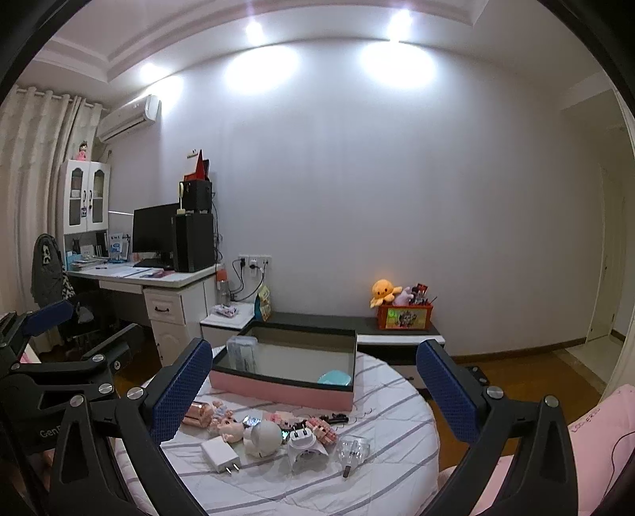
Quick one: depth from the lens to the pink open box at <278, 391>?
Approx. 1.3 feet.
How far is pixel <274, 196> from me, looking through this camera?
Approx. 5.0 feet.
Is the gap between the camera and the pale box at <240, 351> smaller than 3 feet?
Yes.
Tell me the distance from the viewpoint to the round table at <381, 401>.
Approx. 1.3 feet.
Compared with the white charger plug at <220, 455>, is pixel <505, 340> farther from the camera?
Yes.
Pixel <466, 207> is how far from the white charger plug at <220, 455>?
Approx. 5.8 feet.
